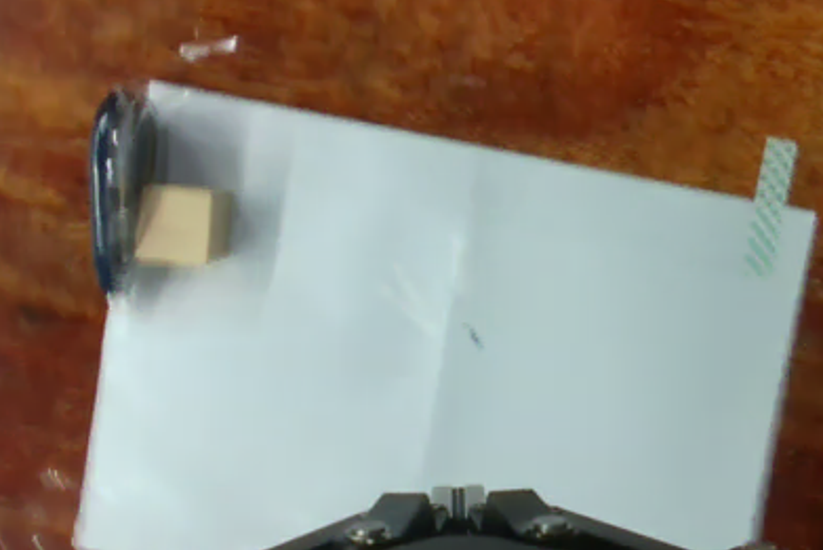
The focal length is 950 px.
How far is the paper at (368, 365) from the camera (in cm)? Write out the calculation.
Physical size ~ 29.2 cm
Edges: (108, 316), (770, 442)
Size in pixels = sqrt((770 - 108)**2 + (442 - 316)**2) = 674 px
Depth = focal length * physical size / size in pixels = 950 * 29.2 / 674 = 41.2 cm
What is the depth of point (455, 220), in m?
0.408
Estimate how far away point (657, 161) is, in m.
0.405
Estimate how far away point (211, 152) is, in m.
0.406
